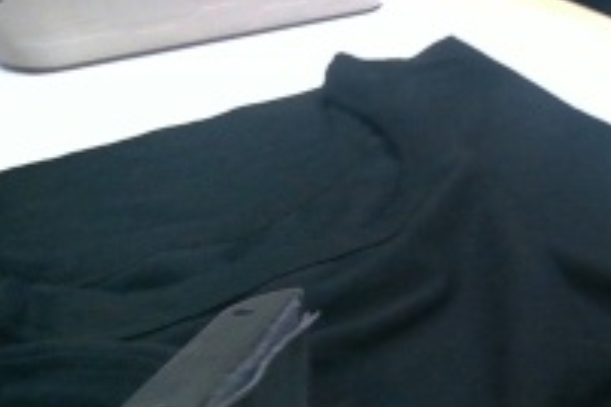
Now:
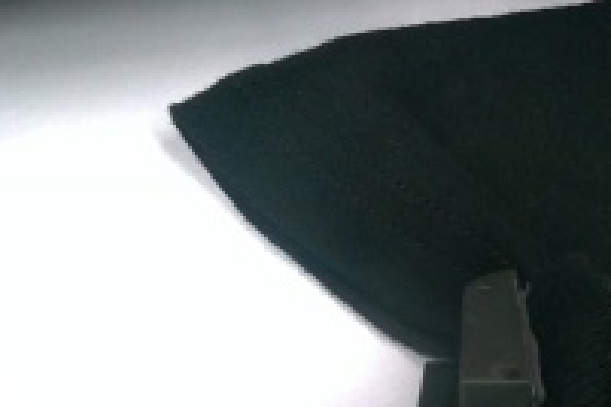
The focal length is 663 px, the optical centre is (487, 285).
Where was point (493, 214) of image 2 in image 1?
[35, 235]
